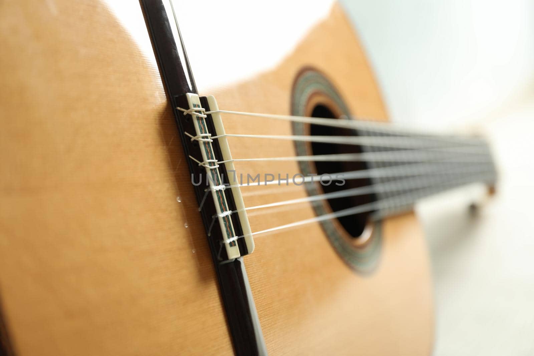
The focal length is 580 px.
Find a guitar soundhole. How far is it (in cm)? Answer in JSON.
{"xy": [345, 228], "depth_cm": 35.8}
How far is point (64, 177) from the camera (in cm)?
21.1
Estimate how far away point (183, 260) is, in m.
0.231
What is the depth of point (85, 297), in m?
0.208
